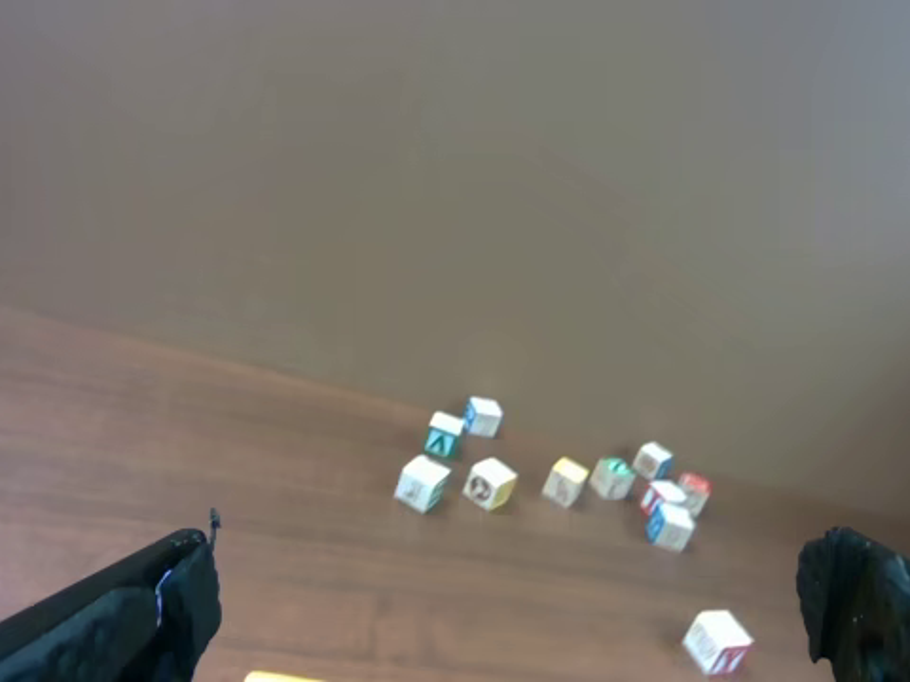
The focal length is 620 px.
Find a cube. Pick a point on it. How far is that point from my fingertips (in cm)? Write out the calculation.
Where the fingertips would meet: pixel (513, 561), depth ≈ 9.5 cm
Cube: pixel (491, 476), depth ≈ 52.9 cm
Ahead = object depth − fingertip depth = 52.9 − 9.5 = 43.4 cm
Right of the fingertips ≈ -2.3 cm
Down from the fingertips ≈ 8.0 cm
Straight-line distance = √(ahead² + right² + down²) = √(43.4² + (-2.3)² + 8.0²) = 44.2 cm
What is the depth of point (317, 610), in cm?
36.8
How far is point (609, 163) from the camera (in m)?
0.60
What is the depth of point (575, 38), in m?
0.54
